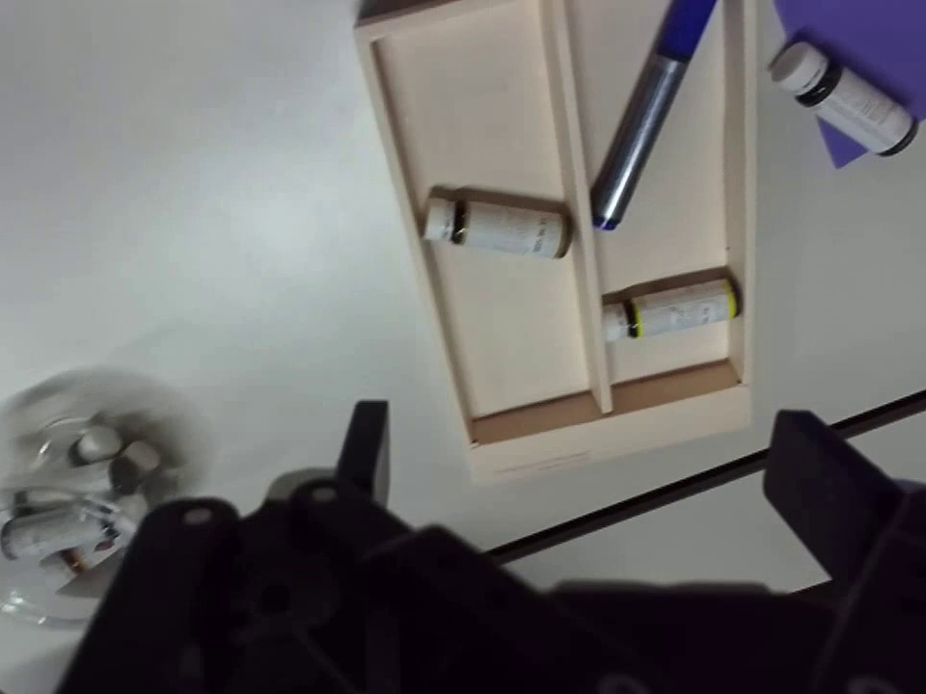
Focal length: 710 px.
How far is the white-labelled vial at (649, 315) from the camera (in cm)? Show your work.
True span ≈ 7.6 cm
Edges: (603, 325), (736, 297)
Apparent span = √((736 − 603)² + (325 − 297)²) = 136 px
Depth = focal length × true span / apparent span = 710 × 7.6 / 136 = 39.7 cm
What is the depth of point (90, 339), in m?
0.42
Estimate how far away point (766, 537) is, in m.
0.55
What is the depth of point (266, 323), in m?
0.42
